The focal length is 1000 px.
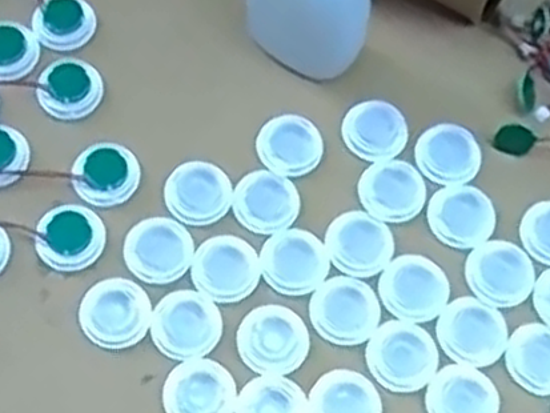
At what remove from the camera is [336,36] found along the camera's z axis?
34.0cm

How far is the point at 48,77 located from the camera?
35.3 cm

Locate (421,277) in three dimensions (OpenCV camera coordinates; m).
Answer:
(0.049, 0.024, 0.341)

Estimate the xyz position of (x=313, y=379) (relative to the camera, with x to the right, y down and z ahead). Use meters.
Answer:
(0.012, 0.055, 0.325)

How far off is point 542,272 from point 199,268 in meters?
0.115

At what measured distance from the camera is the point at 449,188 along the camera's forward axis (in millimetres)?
353

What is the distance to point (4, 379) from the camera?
0.317m

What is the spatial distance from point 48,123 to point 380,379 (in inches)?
5.61

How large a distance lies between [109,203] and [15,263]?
37mm

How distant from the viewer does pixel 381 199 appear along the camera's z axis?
1.146ft

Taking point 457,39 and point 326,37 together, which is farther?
point 457,39

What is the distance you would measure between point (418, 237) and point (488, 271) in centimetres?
2.5

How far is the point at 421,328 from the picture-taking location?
33.5 cm

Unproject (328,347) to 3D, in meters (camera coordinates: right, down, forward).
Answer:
(0.017, 0.046, 0.329)

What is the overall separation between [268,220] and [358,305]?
0.136 ft

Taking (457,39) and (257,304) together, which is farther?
(457,39)

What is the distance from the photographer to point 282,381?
32.3 cm

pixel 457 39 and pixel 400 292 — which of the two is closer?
pixel 400 292

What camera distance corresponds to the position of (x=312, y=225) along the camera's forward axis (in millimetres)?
344

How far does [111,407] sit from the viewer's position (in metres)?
0.318

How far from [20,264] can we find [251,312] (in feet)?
0.255
